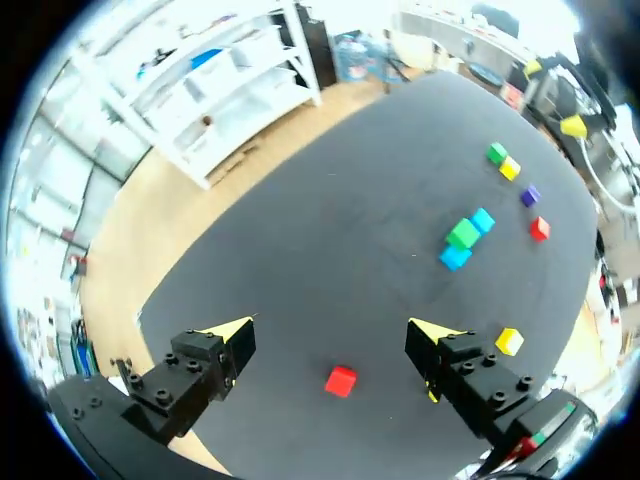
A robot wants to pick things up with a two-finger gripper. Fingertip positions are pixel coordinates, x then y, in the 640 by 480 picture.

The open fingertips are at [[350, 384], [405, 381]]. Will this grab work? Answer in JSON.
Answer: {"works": false, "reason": "finger_hits_object"}

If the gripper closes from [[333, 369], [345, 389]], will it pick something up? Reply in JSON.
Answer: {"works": false, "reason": "too_narrow"}

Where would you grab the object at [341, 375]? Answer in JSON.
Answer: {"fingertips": [[324, 371], [359, 385]]}

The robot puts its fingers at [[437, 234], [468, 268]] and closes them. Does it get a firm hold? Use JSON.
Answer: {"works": true}

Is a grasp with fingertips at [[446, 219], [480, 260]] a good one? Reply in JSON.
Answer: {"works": true}

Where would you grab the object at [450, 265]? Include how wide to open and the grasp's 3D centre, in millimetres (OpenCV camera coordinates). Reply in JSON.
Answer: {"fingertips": [[445, 226], [470, 266]], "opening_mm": 67, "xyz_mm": [178, 2, 252]}

